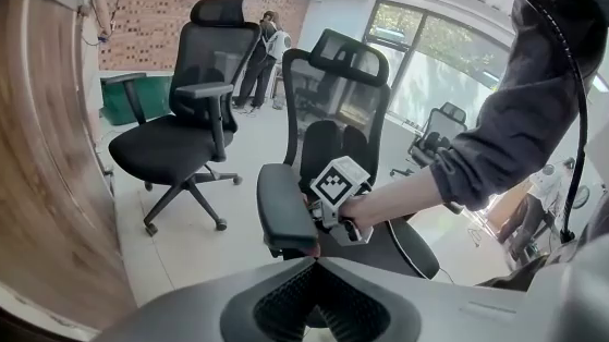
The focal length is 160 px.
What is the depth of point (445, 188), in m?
0.23
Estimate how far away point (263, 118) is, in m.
2.35
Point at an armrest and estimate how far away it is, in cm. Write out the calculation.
Location: (283, 208)
Edges: (258, 215), (304, 205)
Apparent size = sqrt((304 - 258)**2 + (215 - 205)**2) = 47 px
Physical size ~ 7.6 cm
Distance = focal length * physical size / apparent size = 160 * 7.6 / 47 = 25.9 cm
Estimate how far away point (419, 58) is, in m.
2.31
